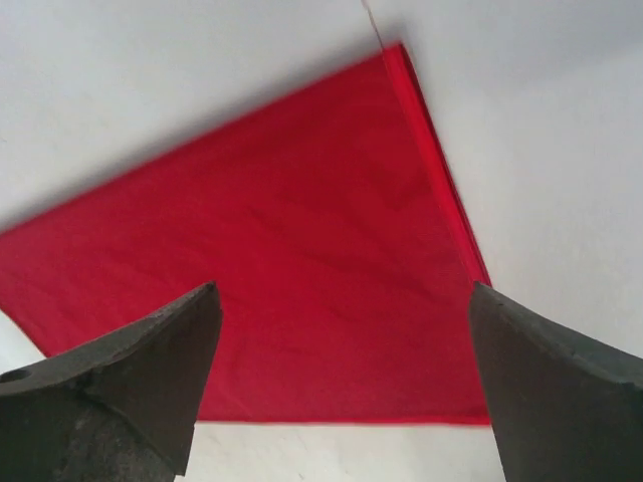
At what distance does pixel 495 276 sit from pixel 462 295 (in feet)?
0.070

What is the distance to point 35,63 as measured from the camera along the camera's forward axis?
0.267m

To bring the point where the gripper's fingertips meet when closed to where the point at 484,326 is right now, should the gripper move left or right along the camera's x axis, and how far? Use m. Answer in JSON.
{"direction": "right", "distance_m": 0.041}

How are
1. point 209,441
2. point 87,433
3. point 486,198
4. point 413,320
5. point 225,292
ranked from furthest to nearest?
point 209,441 > point 225,292 > point 413,320 > point 486,198 > point 87,433

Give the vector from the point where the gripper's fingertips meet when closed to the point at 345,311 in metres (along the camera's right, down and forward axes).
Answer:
(0.007, 0.027, 0.122)

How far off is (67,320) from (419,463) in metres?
0.341

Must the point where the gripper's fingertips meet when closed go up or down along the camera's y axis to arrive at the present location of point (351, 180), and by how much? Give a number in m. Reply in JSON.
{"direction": "up", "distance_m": 0.048}

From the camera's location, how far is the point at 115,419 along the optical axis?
0.272 ft

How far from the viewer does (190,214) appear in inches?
11.04

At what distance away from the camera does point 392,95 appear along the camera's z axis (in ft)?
0.626

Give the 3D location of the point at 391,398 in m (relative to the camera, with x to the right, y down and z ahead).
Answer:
(0.049, 0.109, 0.298)

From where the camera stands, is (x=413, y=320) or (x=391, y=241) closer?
(x=391, y=241)

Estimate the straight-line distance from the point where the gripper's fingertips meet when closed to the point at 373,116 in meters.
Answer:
0.091

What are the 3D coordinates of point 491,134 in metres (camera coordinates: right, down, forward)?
(0.074, -0.047, 0.184)

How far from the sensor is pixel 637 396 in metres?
0.060

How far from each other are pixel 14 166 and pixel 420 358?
1.046 ft

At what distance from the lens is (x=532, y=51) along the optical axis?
162 mm

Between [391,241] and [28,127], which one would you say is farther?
[28,127]

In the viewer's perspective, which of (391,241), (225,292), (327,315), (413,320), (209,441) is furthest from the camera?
(209,441)

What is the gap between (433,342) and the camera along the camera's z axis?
10.10 inches

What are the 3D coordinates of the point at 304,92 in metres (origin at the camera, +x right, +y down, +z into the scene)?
(-0.008, -0.071, 0.207)

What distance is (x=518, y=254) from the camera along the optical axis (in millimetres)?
208

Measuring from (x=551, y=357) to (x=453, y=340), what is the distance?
0.170 metres

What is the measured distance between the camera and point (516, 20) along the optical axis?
16.0 centimetres

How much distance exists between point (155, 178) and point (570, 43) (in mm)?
233

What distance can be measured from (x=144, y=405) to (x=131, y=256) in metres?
0.256
